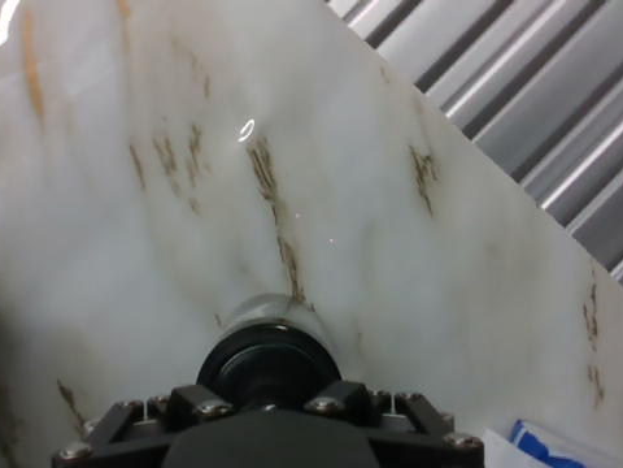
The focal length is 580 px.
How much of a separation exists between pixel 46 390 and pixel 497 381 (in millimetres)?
273

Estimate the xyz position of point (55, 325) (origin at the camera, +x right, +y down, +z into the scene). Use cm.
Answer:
(-15.5, 5.5, 34.8)

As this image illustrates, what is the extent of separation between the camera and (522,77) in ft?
1.178

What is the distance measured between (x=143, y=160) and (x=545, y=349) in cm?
26.7

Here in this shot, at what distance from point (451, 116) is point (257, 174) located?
0.121m

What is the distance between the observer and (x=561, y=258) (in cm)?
36.2

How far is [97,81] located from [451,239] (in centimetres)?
23.1

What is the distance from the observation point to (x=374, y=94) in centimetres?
35.2

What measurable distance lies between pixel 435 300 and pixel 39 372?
243mm

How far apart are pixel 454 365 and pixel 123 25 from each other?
11.17 inches

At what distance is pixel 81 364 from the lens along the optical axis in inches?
13.76

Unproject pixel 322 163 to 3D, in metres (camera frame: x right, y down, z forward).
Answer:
(0.007, -0.042, 0.352)

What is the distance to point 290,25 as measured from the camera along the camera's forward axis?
34.8 centimetres

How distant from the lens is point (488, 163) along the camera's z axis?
0.357m

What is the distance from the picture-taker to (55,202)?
34.5 cm

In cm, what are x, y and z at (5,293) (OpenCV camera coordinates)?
(-18.4, 3.6, 34.5)

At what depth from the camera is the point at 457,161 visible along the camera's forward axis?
14.01 inches

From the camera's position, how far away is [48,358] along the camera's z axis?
1.143 feet
